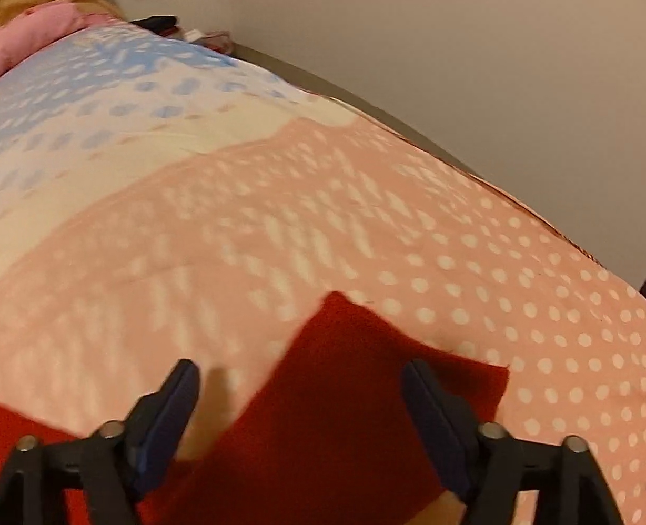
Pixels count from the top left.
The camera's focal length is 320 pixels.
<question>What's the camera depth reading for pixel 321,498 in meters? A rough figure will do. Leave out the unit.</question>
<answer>0.10</answer>
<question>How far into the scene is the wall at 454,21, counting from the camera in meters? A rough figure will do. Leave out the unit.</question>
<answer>0.74</answer>
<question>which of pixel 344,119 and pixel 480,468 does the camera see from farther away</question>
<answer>pixel 344,119</answer>
